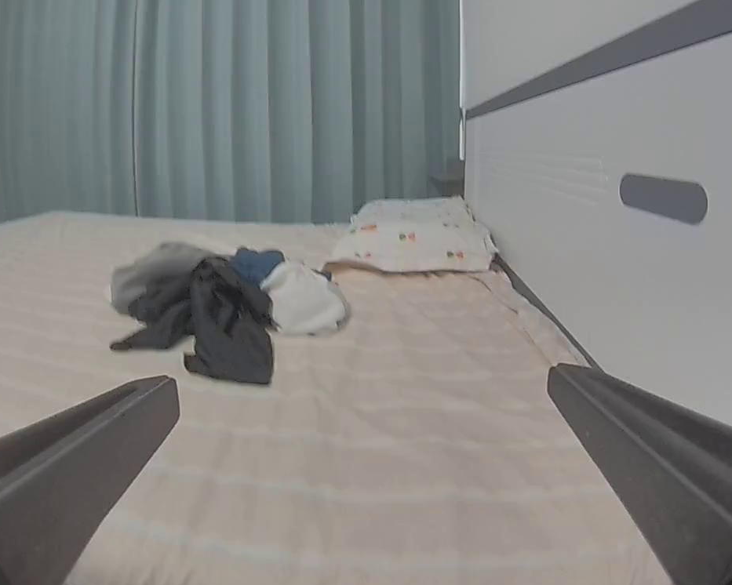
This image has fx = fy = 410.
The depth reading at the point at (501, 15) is 0.88 m.
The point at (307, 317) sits 0.71 m from the camera.
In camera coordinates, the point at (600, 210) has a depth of 0.50 m.
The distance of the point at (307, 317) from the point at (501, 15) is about 0.91 m.
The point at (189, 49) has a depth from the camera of 1.69 m.
